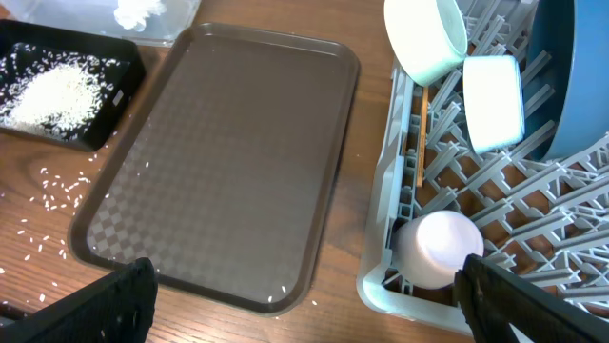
Question: For my lab report, what is the width of the black tray located at (216, 179), in metres?
Answer: 0.298

Question: Guess how far the black tray located at (216, 179) is from the lens. [metres]
Answer: 0.406

